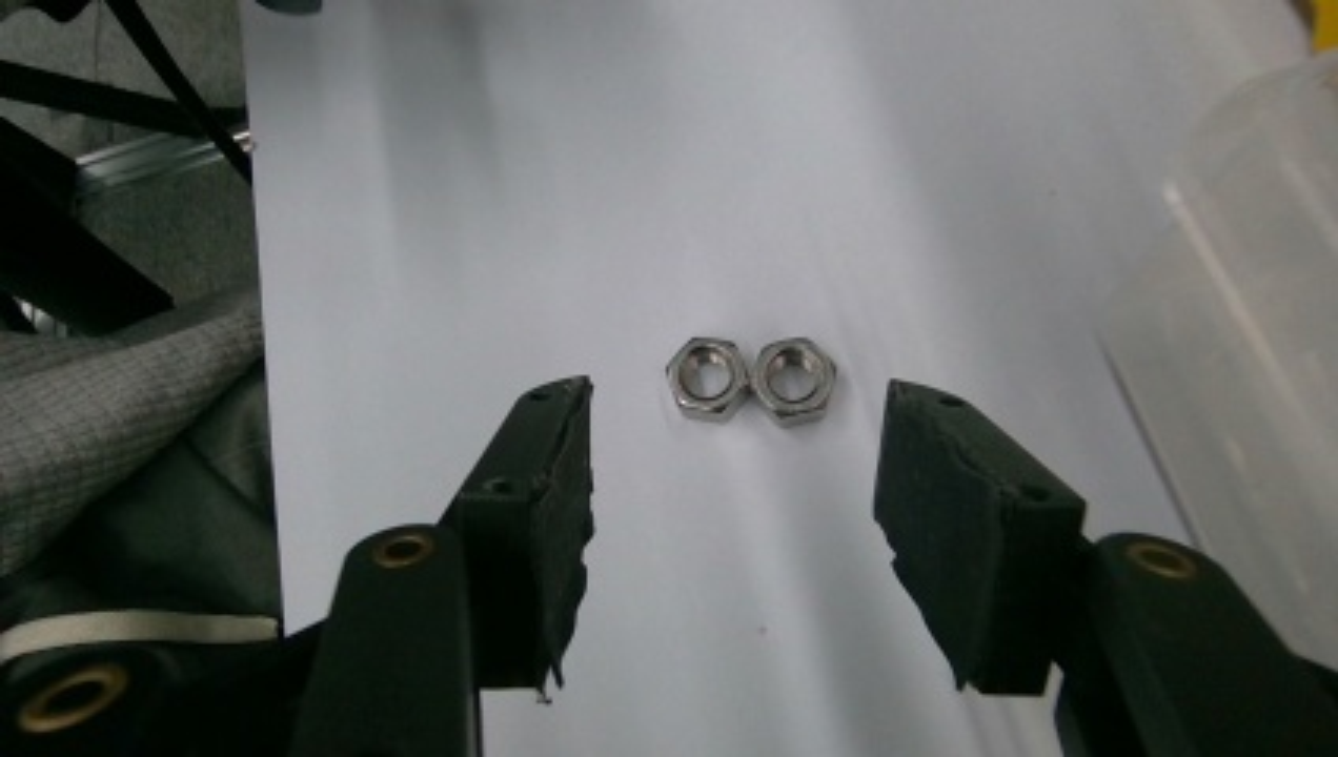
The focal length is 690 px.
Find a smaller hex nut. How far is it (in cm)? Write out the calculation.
Position in the image: (708, 402)
Edges: (680, 408), (738, 350)
Size in the image = sqrt((738 - 680)^2 + (408 - 350)^2) = 82 px
True size: about 2.3 cm
Depth = focal length * true size / size in the image = 690 * 2.3 / 82 = 19.4 cm
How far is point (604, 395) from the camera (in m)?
0.204
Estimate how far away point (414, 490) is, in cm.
20.4
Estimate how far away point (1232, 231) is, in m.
0.096
